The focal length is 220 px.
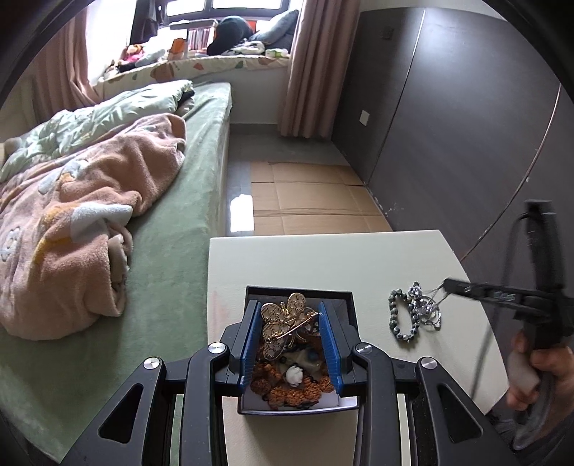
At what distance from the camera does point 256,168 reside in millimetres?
1229

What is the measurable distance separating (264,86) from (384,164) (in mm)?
1011

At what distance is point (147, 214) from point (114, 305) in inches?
6.93

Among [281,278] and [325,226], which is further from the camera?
[325,226]

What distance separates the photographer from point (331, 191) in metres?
1.173

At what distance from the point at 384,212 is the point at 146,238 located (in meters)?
1.103

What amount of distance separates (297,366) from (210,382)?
16.0 cm

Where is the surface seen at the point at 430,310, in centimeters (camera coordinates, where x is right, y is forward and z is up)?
(20.8, 26.7, -9.1)

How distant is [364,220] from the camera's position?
1.056m

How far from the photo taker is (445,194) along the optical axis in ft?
2.225

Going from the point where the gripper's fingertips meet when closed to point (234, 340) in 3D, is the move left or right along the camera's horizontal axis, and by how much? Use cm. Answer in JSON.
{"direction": "left", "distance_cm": 2.2}

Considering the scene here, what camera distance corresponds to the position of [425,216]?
801mm

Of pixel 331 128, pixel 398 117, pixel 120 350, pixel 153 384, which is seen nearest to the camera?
pixel 153 384

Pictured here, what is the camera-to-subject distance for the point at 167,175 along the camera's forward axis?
13.92 inches

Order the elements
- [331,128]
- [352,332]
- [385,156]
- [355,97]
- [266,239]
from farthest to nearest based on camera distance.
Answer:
[331,128] > [355,97] > [385,156] > [266,239] > [352,332]

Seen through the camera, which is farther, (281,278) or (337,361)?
(281,278)

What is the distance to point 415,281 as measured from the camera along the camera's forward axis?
0.298m

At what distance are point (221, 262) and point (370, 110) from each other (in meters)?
1.293

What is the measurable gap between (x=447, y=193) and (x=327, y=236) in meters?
0.672

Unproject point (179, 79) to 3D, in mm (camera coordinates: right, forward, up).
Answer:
(-758, 1046, 1179)

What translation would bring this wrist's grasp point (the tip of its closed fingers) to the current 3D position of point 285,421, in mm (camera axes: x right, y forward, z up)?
(-3, 37, -133)

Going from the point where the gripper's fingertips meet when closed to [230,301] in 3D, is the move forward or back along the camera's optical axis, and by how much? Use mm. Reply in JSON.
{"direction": "forward", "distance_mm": 115}

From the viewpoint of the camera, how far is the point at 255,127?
4.930 ft

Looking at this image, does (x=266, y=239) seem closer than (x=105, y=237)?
No

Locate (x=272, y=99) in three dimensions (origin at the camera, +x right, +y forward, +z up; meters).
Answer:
(-0.122, 1.351, 1.100)

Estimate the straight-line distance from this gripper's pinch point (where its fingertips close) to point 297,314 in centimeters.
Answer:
1.2

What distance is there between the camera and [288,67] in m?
1.121
